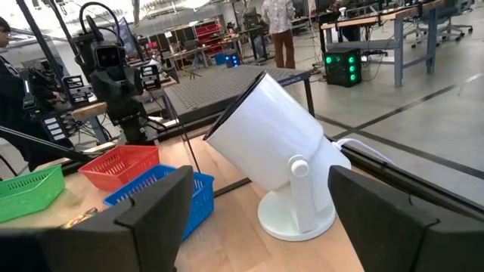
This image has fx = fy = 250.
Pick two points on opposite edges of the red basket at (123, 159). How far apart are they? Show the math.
Real size: about 14.7 cm
Edges: (92, 182), (152, 146)
Size in pixels = sqrt((152 - 92)^2 + (182 - 146)^2) = 70 px
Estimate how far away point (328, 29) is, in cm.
338.9
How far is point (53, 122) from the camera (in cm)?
169.7
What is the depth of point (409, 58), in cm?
304.9
